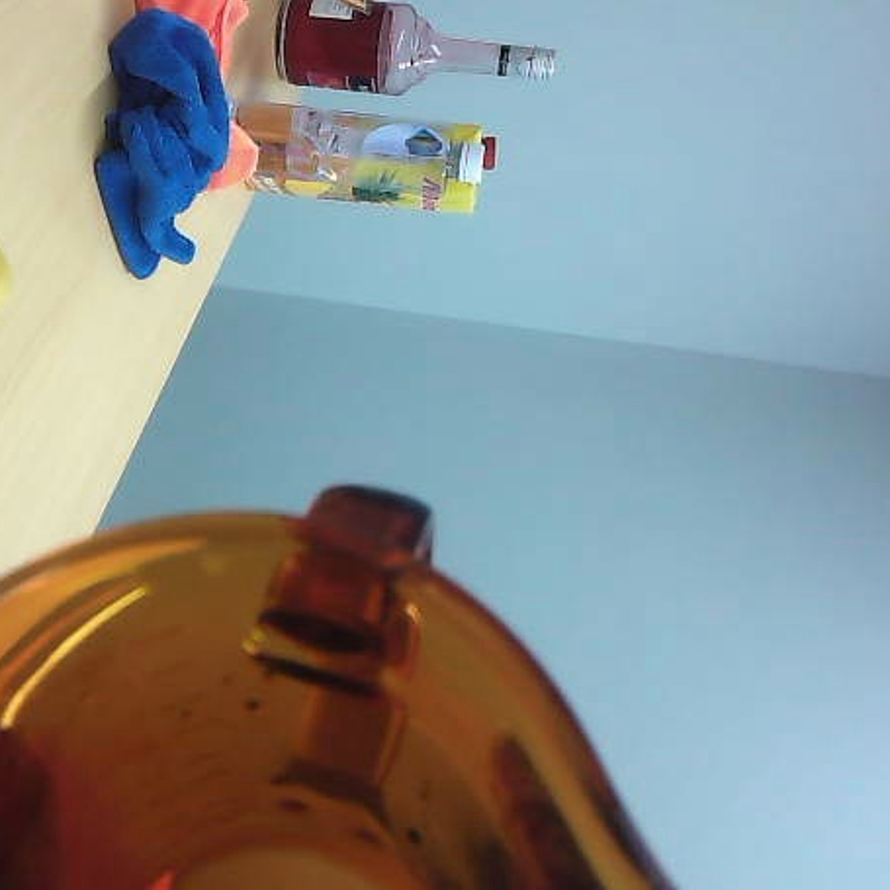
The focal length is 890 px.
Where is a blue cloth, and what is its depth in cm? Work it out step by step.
Position in the image: (161, 157)
Edges: (147, 273), (177, 15)
Span in pixels = sqrt((177 - 147)**2 + (273 - 15)**2) = 260 px
True span ~ 17.3 cm
Depth = focal length * true span / span in pixels = 890 * 17.3 / 260 = 59.2 cm
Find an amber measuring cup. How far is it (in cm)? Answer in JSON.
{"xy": [200, 703], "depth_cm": 8.7}
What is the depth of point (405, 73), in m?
0.939
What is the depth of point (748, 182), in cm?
196.6
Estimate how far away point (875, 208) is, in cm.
194.6
